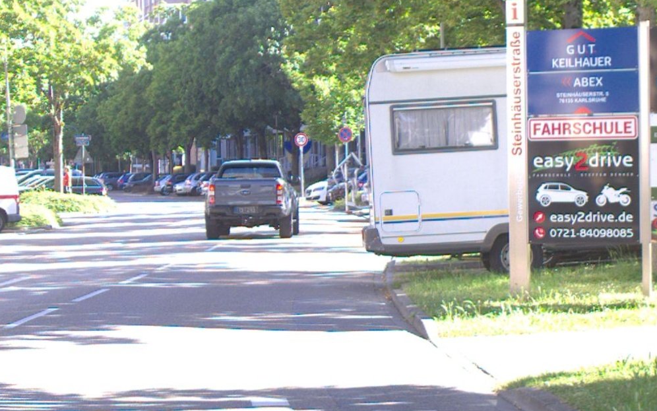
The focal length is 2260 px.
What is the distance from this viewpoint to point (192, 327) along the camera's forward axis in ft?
73.4

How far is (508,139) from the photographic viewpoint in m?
28.8

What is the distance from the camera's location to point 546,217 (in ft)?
79.3

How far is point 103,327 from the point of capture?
22261 mm

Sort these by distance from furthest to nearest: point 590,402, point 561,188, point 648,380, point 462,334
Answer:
point 561,188 → point 462,334 → point 648,380 → point 590,402

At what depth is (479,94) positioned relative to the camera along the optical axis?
2874cm

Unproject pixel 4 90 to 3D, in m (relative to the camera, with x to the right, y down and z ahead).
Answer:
(-10.24, -3.63, 71.19)

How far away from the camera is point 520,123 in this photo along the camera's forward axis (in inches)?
1132

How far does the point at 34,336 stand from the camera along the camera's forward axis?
21.1m

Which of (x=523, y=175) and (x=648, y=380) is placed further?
(x=523, y=175)

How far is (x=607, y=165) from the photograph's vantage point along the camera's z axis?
23.9m

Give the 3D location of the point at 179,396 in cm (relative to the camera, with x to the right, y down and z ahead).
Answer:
(-105, 134, 1587)

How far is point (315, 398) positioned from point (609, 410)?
2779mm

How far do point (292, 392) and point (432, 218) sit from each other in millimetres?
12827

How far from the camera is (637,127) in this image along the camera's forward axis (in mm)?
23730

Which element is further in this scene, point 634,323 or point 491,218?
point 491,218

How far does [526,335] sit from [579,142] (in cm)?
362

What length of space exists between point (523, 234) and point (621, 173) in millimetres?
5338

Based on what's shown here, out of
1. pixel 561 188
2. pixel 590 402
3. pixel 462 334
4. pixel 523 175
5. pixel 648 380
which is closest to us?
pixel 590 402

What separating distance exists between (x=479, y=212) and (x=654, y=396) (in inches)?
583

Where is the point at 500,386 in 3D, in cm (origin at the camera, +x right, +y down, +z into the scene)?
(125, 131, 1659)

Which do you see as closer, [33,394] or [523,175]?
[33,394]

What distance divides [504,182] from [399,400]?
13.5 metres
